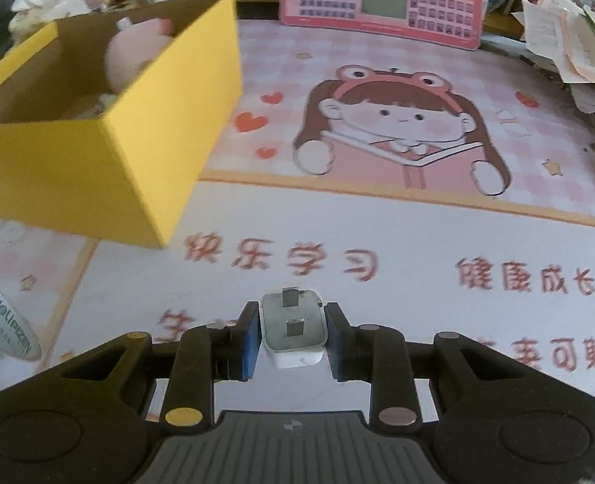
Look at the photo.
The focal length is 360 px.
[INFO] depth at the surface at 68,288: 23.4 centimeters
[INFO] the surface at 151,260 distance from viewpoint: 25.0 centimeters
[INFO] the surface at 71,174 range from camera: 19.6 centimeters
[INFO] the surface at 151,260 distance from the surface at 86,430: 21.5 centimeters
